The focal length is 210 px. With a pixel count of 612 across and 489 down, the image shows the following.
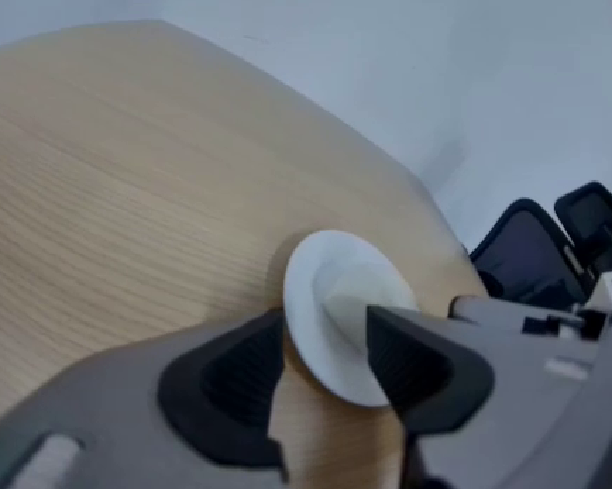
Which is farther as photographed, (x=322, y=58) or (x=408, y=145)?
(x=408, y=145)

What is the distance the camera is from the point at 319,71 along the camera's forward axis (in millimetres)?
364

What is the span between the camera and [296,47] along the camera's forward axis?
32.3 centimetres

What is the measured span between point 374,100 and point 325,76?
0.134m

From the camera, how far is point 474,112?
1.395ft

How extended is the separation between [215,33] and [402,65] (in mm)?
421

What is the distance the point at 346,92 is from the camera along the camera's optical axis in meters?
0.402

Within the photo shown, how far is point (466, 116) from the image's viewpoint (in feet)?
1.433

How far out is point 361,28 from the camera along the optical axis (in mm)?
296

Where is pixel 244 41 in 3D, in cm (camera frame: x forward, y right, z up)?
(30.4, -13.1, 40.3)

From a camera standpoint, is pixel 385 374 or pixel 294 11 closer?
pixel 385 374

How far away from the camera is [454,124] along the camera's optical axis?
0.457m

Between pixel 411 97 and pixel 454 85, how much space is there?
0.135m

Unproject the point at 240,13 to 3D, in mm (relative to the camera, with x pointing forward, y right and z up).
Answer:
(259, -136, 443)

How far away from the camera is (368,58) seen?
0.344 m

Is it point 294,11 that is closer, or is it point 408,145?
point 294,11

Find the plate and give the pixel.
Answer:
[330,285]

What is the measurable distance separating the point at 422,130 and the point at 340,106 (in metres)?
0.242
